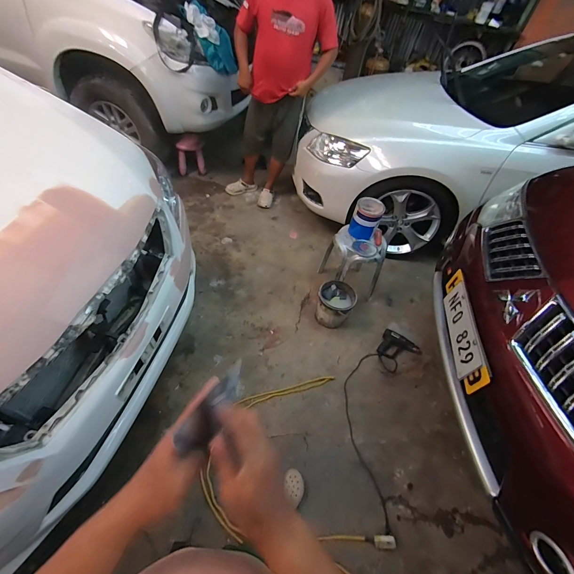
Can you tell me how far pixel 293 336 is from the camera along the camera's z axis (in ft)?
6.18

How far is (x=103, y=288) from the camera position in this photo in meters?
0.89

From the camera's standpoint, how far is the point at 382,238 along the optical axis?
6.151ft

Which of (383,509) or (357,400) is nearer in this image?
(383,509)

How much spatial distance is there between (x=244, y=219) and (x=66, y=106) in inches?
58.81

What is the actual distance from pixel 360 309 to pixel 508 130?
1473 mm

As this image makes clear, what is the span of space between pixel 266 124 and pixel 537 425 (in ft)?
7.84

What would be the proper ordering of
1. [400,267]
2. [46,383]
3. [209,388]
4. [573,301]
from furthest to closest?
[400,267] → [573,301] → [46,383] → [209,388]

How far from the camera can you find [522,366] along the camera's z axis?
36.20 inches

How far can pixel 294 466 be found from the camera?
1.41 m

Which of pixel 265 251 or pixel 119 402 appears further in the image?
pixel 265 251

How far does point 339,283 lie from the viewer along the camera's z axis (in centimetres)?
192.5

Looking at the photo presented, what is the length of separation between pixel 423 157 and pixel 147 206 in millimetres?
2055

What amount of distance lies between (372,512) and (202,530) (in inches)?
29.49

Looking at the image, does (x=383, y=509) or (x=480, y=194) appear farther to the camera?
(x=480, y=194)

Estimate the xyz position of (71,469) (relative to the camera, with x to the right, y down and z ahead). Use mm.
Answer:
(-637, 538, 867)

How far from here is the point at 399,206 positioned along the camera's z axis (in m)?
2.17

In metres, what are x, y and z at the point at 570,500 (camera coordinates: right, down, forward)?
(0.738, 0.557, 0.765)

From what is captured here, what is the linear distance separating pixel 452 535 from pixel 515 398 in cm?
85.8

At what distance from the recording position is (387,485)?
138.8cm

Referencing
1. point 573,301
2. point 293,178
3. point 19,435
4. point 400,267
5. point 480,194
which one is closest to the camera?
point 19,435

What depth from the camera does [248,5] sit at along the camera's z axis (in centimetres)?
195.6

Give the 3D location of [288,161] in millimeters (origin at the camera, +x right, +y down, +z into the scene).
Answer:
(11, -1120, 2623)
